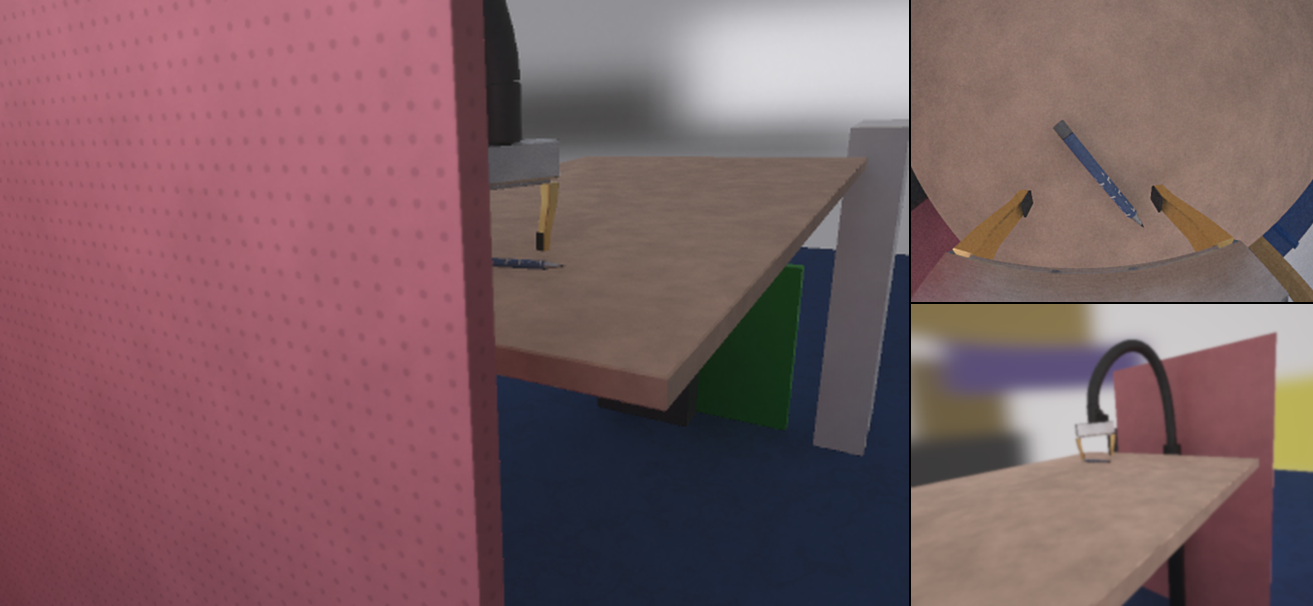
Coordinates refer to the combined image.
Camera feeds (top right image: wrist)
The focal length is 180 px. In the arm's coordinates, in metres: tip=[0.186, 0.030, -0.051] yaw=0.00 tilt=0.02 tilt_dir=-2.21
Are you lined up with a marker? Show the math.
Marker: pixel (1096, 170)
Where the gripper would land: (1091, 187)
Offset right in the image ≈ 0.005 m
Offset up in the image ≈ 0.022 m
Image right, in the arm's axes = (cos(yaw), sin(yaw)) = (cos(0.00), sin(0.00)) = (1.000, 0.000)
Image up, in the arm's axes = (-sin(yaw), cos(yaw)) = (0.000, 1.000)
Move = offset right × image right + offset up × image up = 0.005 × (1.000, 0.000) + 0.022 × (0.000, 1.000) = (0.005, 0.022) m
Target = tip + move = (0.186, 0.030) + (0.005, 0.022) = (0.191, 0.052) m
Length of the move = √(0.005² + 0.022²) = 0.023 m
Lined up (within 0.02 m)? 0.023 ≥ 0.02, so no
